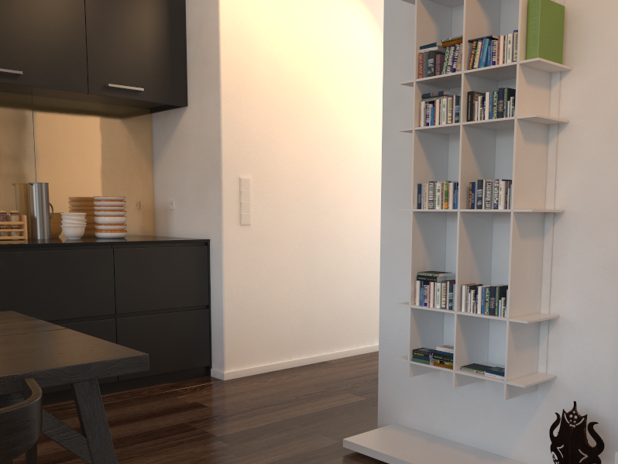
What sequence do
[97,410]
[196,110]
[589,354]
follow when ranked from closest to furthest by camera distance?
[97,410] < [589,354] < [196,110]

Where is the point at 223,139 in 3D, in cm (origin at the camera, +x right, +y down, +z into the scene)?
(-52, -56, 428)

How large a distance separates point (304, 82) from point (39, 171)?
1.79m

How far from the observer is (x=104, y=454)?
182 centimetres

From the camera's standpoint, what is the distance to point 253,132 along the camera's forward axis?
443cm

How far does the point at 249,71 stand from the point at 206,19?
1.28 ft

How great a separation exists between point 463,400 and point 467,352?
315mm

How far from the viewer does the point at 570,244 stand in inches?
99.4

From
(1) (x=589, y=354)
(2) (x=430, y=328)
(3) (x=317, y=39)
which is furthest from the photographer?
(3) (x=317, y=39)

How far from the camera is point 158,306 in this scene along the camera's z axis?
13.7 ft

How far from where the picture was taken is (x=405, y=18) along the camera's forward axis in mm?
3139

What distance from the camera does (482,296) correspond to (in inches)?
102

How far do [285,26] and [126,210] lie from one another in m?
1.62

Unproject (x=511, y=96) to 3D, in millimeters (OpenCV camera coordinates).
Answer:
(743, -494, 2539)

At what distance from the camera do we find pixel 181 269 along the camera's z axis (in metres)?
4.27

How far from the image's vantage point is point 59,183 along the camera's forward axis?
14.7 ft

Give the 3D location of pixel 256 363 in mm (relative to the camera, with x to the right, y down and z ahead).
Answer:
(-345, 867, 4474)

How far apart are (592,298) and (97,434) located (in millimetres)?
1753

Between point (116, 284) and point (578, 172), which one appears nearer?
point (578, 172)

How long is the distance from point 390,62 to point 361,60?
1.88m

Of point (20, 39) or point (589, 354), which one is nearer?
point (589, 354)

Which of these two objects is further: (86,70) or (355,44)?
(355,44)

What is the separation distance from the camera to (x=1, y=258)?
3.59 m
